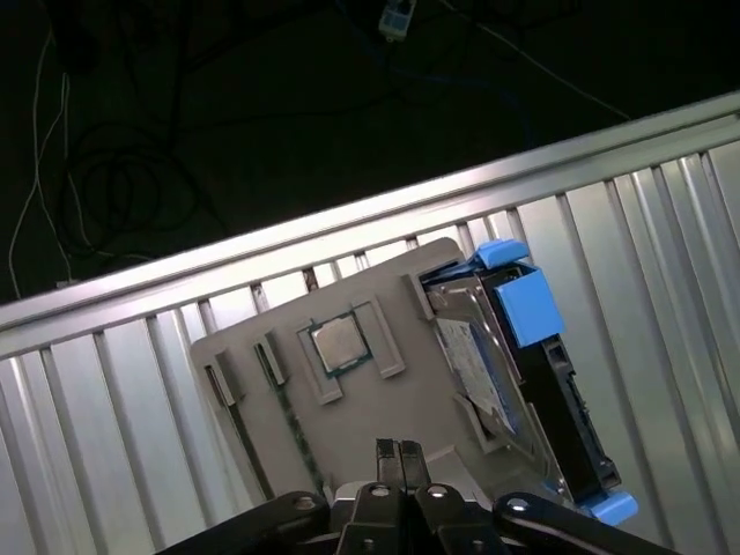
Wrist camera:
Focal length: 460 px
| the point at (591, 363) distance from viewpoint | 0.34 m |
| depth to the upright disk at pixel (491, 383) | 0.23 m |
| sensor-to-point at (261, 202) distance | 1.16 m |
| the point at (133, 133) z distance from camera | 1.15 m |
| estimated depth of the point at (195, 148) | 1.15 m |
